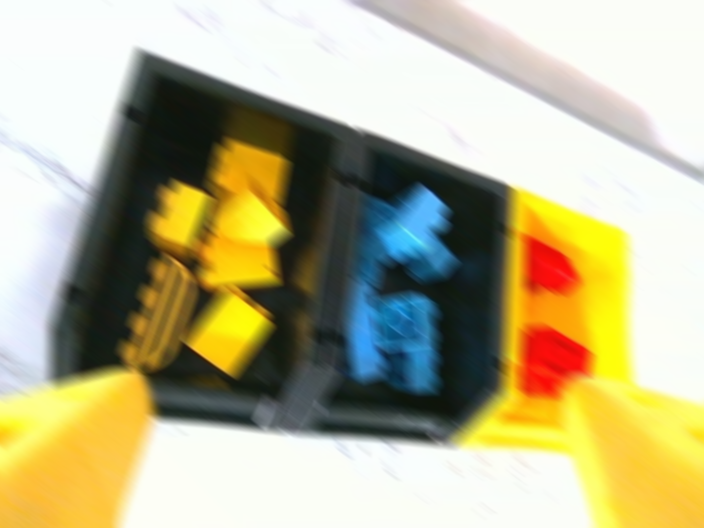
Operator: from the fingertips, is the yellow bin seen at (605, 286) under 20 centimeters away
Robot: no
